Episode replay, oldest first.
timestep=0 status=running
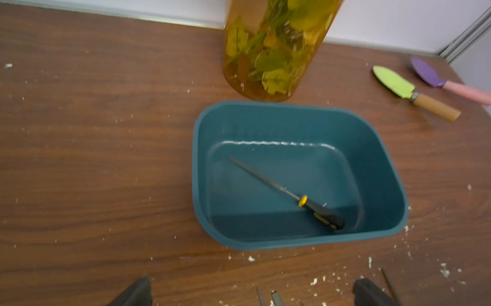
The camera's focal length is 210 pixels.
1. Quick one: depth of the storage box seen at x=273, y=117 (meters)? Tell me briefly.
Close to 0.286 metres.
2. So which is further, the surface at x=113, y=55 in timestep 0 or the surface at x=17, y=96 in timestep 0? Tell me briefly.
the surface at x=113, y=55 in timestep 0
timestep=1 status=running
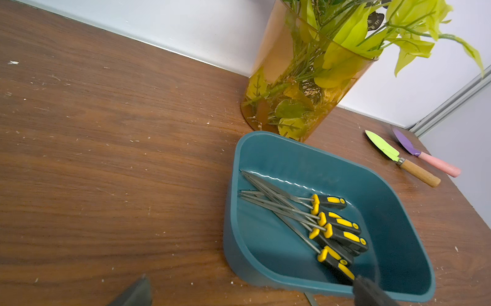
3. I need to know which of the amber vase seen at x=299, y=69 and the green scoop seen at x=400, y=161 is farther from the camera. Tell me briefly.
The green scoop, by depth.
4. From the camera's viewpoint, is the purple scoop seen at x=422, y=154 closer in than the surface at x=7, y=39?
No.
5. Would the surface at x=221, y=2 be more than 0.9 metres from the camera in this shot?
No.
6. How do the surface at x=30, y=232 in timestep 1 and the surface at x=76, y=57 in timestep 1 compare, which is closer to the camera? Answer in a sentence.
The surface at x=30, y=232 in timestep 1 is nearer the lens.
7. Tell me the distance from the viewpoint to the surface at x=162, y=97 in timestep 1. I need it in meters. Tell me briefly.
0.325 metres, roughly.
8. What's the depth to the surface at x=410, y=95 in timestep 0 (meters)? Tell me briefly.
Looks like 0.460 metres.
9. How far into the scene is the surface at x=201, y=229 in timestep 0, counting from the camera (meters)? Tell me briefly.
0.239 metres.
